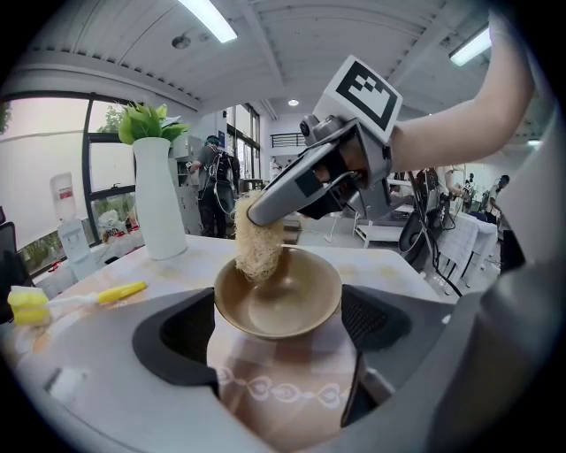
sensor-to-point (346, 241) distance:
2.15 metres.
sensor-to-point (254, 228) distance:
0.15 metres.
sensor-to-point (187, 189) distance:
1.96 metres.
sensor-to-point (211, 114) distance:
2.67 metres.
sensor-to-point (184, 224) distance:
1.98 metres.
